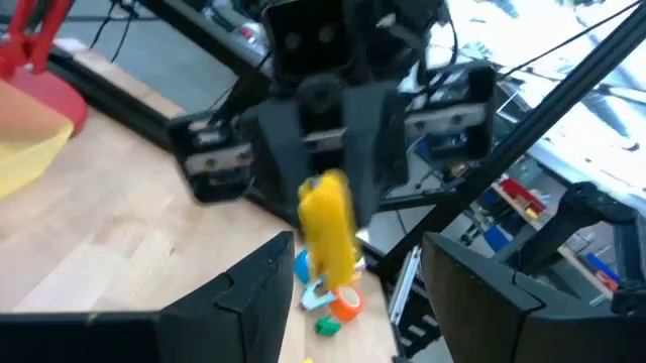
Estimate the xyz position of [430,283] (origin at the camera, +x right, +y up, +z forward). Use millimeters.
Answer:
(31, -29, 97)

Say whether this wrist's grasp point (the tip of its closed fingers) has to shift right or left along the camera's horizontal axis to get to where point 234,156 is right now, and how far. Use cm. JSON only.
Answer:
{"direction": "left", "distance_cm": 6.3}

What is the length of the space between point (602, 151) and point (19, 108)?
196.88 inches

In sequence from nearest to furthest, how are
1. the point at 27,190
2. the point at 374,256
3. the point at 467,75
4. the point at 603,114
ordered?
the point at 467,75
the point at 27,190
the point at 374,256
the point at 603,114

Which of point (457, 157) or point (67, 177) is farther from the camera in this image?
point (67, 177)

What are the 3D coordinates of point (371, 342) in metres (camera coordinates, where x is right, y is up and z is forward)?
(0.073, -0.247, 0.511)

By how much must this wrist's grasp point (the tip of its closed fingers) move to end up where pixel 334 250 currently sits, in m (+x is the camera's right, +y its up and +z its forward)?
(-0.007, -0.004, 0.007)

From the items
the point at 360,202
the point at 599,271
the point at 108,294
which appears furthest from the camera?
the point at 599,271

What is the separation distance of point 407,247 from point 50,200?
0.56 metres

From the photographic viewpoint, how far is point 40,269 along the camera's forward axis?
288 millimetres

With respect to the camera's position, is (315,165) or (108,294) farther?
(108,294)

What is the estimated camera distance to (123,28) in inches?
112.96

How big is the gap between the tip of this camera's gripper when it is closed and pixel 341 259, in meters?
0.01

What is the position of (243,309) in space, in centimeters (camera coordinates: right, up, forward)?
(-1.5, -2.3, 6.1)

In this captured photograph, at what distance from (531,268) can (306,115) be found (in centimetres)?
72.6

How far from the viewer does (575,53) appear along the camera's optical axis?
3.42 meters

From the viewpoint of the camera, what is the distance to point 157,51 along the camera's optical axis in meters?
2.97

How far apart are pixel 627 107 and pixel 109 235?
16.311 ft

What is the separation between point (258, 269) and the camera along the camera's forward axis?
0.08 meters

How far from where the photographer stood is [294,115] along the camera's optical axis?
161mm

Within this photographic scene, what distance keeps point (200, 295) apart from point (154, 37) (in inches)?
150.61

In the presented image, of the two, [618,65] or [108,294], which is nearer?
[108,294]

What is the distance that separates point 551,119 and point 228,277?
62.9 cm

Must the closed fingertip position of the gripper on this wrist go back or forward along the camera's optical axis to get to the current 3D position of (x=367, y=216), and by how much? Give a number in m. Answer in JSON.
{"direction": "forward", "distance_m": 0.023}

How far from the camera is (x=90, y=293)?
0.985 feet

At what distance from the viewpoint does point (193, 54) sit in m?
3.53

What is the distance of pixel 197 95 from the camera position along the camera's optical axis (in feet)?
9.25
